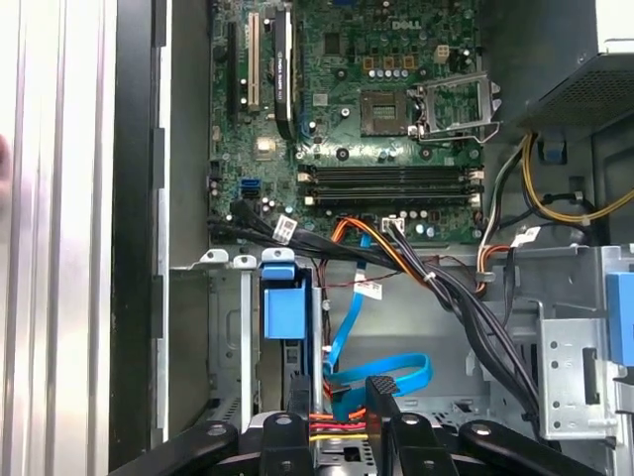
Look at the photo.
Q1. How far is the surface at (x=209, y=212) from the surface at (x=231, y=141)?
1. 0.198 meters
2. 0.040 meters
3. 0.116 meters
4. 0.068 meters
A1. 4. 0.068 meters

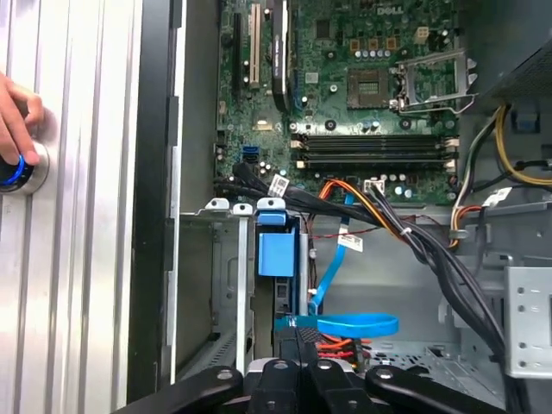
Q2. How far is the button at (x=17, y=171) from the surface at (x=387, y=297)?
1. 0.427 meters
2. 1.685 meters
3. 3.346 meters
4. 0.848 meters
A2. 1. 0.427 meters

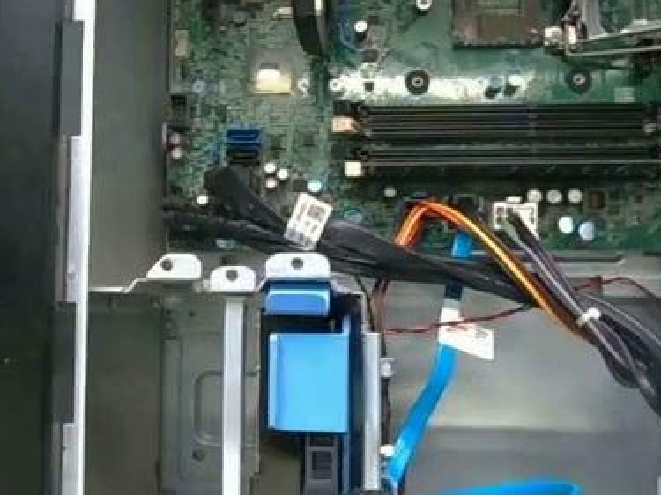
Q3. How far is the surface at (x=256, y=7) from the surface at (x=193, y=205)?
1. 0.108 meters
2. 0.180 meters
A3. 1. 0.108 meters

